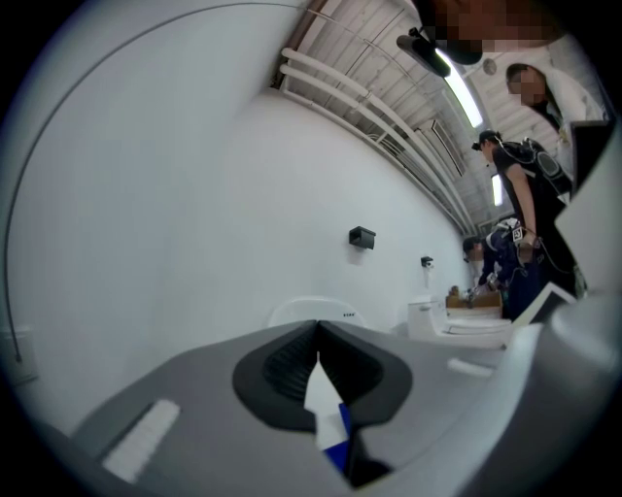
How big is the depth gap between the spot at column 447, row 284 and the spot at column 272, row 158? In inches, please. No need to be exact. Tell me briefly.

Around 35 inches, I think.

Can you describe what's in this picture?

A wide-angle camera looks over a grey and black gripper at a white wall with black fixtures and white toilets, while several people stand at the right under a ceiling with exposed pipes.

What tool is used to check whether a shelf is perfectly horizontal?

A spirit level

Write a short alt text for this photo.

Fisheye view past a dark gripper towards white toilets along a plain wall, with people working on the right.

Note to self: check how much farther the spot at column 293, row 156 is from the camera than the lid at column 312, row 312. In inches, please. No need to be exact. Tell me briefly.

18 inches more distance.

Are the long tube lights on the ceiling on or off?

On

